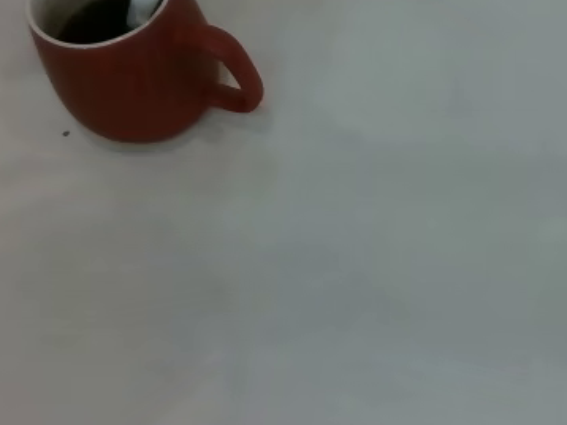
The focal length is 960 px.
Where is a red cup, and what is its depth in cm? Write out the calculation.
Position in the image: (143, 84)
Edge pixels: (67, 105), (195, 2)
Size in the image = sqrt((195 - 67)^2 + (105 - 2)^2) = 164 px
Actual size: about 9.8 cm
Distance from the camera = focal length * actual size / size in the image = 960 * 9.8 / 164 = 57.4 cm
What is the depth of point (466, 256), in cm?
53.3
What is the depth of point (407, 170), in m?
0.563
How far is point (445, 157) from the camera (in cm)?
56.6
